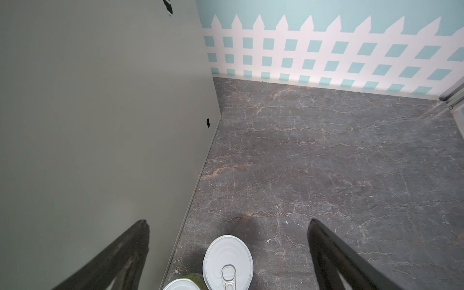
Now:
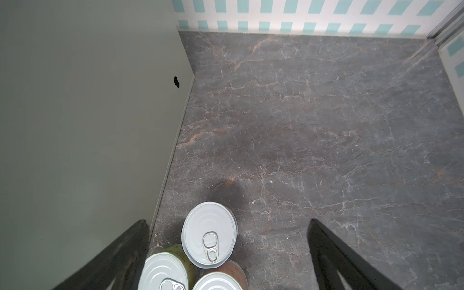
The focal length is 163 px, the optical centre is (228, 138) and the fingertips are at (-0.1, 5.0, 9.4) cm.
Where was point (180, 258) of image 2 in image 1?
[199, 286]
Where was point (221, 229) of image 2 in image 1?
[239, 263]
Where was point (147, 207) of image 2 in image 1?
[170, 232]
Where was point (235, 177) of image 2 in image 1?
[253, 214]
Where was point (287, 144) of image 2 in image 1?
[303, 187]
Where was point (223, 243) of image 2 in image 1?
[240, 278]
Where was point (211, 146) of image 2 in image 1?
[232, 180]
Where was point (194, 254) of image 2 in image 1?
[212, 285]
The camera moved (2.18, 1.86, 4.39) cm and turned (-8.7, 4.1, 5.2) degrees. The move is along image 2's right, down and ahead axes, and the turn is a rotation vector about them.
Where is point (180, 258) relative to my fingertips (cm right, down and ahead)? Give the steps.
Same point in image 1: (199, 286)
Lens distortion: small
Without the rotation = (199, 286) rotated by (8.7, -4.1, -5.2) degrees = (202, 250)
Shift in x = 202 − 180 = 22 px
Pixels from centre = 202 − 228 = -26 px
Depth = (focal length × move right − pixels from centre × move ahead) / shift = (163 × 2.18 − (-26) × 4.39) / 22 = (355.34 − (-114.14)) / 22 = 469.48 / 22 = 21.3 cm
Right of the camera ≈ -6.2 cm
Down from the camera ≈ 14.7 cm
From the fingertips = (right, down, depth) − fingertips = (-6.2, 14.7, 21.3) − (-0.1, 5.0, 9.4) = (-6.1, 9.7, 11.9) cm
Would closing now pinch that exact spot? no
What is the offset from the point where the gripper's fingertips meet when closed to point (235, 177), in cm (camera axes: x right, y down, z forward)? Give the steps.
Same point in image 1: (253, 214)
Lens distortion: small, but non-square pixels can throw off triangulation
Estimated depth ≈ 30.4 cm
Right of the camera ≈ 1.5 cm
Down from the camera ≈ 6.9 cm
From the fingertips = (right, down, depth) − fingertips = (1.5, 6.9, 30.4) − (-0.1, 5.0, 9.4) = (1.6, 1.9, 21.0) cm
Would closing now pinch that exact spot? no
